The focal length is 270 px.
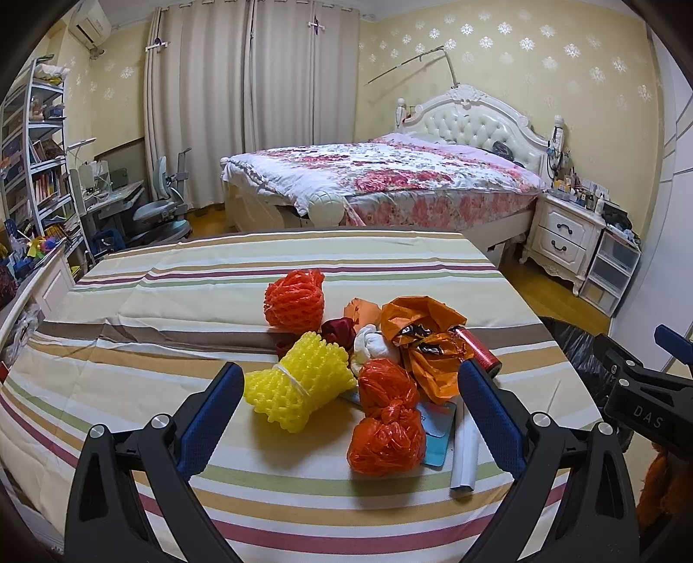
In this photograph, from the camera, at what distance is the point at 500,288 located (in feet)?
1.003

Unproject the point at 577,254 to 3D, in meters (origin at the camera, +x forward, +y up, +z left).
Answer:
(1.256, 0.236, -1.485)

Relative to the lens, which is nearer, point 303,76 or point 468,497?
point 468,497

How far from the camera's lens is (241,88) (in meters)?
1.966

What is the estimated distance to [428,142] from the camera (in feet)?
6.672

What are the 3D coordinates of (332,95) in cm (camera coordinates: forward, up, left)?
(252.7, 232.1, 20.6)

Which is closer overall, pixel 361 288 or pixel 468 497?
pixel 468 497

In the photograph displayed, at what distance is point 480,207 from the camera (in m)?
1.062

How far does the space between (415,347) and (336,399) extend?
70mm

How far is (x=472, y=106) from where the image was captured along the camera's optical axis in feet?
5.895

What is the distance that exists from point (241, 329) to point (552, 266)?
193.6cm

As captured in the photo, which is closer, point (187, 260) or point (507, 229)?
point (187, 260)

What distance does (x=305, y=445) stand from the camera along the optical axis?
156 mm

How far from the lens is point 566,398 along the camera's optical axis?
166 millimetres

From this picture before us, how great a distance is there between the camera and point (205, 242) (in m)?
0.423

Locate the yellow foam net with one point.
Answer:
(299, 386)

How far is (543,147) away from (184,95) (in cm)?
325.3

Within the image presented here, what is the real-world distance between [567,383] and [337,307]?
0.252 m
